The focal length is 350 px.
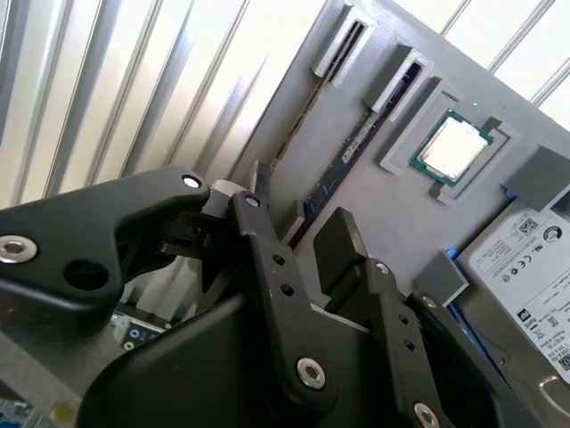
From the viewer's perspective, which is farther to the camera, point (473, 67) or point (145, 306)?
point (145, 306)

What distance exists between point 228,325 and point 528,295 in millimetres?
198

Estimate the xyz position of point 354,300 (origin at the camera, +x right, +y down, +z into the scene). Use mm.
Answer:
(22, 28, 113)

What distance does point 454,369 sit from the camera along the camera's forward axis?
0.10 metres

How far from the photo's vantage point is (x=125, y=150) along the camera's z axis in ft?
0.73

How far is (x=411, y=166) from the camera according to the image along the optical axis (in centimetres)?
22.5

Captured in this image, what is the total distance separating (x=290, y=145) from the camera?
0.22m

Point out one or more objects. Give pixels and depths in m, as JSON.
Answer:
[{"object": "small square chip", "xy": [454, 146], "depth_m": 0.208}]

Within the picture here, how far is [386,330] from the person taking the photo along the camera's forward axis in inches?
3.39

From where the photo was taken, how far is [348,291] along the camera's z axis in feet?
0.39

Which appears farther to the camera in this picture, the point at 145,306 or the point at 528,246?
the point at 145,306

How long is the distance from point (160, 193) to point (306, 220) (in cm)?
13.6

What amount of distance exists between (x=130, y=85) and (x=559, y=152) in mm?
269

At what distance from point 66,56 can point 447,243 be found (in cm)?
27.3

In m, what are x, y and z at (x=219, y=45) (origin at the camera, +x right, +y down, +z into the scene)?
(-0.036, -0.094, 0.196)

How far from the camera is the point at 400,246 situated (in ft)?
0.84

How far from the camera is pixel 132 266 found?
0.314 feet

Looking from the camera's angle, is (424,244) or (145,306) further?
(145,306)
